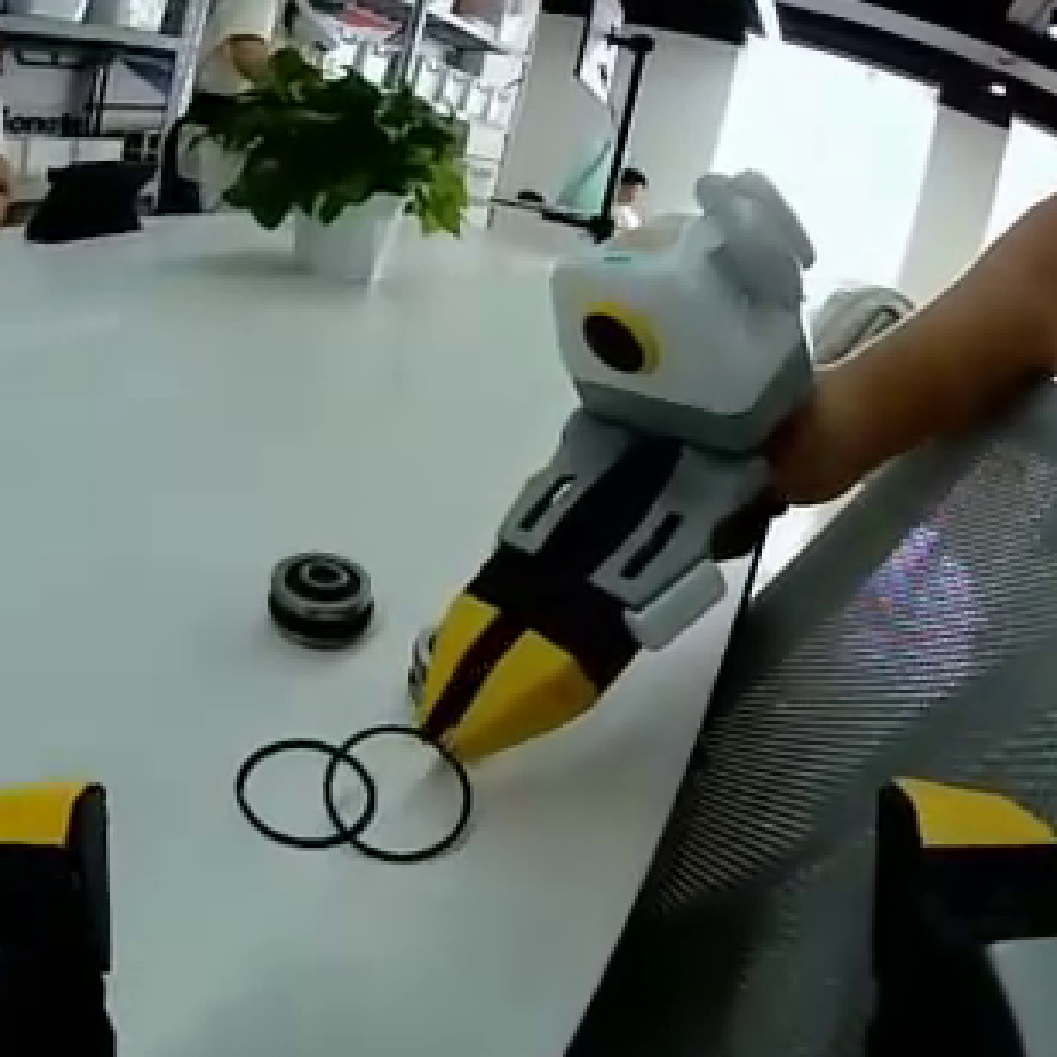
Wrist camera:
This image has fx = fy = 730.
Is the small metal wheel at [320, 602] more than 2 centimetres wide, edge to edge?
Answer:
yes
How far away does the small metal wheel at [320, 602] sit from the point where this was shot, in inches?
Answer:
The camera is 10.5 inches from the small metal wheel at [320, 602].
